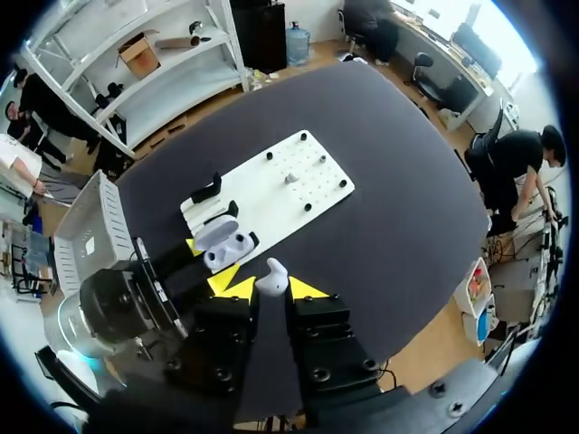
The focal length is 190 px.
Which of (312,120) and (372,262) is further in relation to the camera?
(312,120)

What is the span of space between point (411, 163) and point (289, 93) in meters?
0.332

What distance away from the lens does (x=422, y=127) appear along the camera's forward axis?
14.71 inches

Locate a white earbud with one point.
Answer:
(272, 270)

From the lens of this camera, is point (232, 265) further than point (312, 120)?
No

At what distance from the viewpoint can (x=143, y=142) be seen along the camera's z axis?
1.260 meters

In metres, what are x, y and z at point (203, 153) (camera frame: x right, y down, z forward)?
(-0.160, -0.123, 0.374)

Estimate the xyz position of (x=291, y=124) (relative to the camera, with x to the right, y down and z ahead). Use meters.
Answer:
(0.029, -0.186, 0.381)

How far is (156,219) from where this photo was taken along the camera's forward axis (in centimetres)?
34.2

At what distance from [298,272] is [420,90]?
243.2 cm

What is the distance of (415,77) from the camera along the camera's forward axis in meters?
1.339

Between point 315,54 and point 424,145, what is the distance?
1.857m

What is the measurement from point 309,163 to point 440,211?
1.042ft

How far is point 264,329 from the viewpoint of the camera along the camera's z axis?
0.282 meters

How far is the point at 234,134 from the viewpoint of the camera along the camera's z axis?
381 mm

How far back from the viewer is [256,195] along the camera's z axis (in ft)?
1.106

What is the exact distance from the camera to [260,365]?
261mm

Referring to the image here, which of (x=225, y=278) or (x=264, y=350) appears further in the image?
(x=264, y=350)
